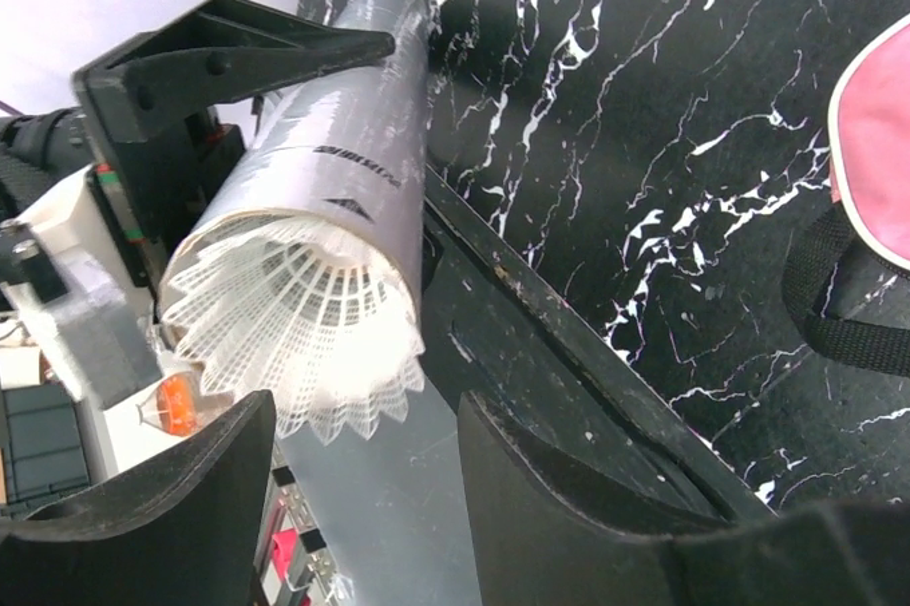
Prompt: Is the gripper currently to the right of the white shuttlecock near (293,315), so that it must move left? Answer yes or no.
Response: Yes

Prompt: How far am I from the bag near (881,214), measured at the fingertips? Answer in a sentence.
Response: The bag near (881,214) is located 21.7 cm from the end effector's fingertips.

Prompt: Robot, how far forward along the approach axis is the white shuttlecock near (293,315) from your fingertips? Answer in a sentence.
Response: Projected onto the approach axis, the distance from the fingertips to the white shuttlecock near (293,315) comes to 3.0 cm.

